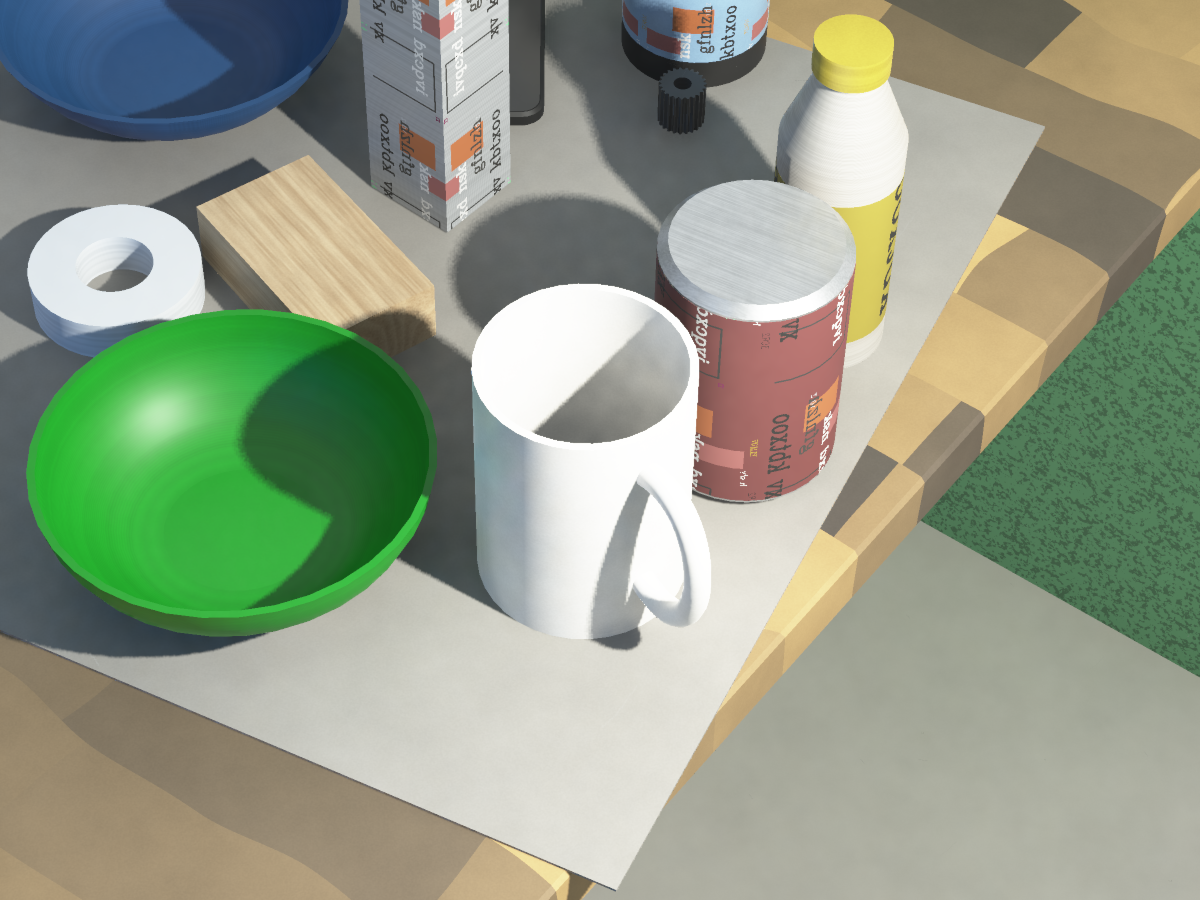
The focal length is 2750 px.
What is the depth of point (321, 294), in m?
1.109
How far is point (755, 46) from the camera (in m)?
1.238
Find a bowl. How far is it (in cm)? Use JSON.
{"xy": [166, 59], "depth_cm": 124.0}
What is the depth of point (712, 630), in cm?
103.6
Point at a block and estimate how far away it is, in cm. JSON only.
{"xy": [316, 257], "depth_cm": 112.3}
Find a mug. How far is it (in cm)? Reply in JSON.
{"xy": [588, 503], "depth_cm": 97.3}
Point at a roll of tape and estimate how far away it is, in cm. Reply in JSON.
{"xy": [105, 251], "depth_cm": 114.8}
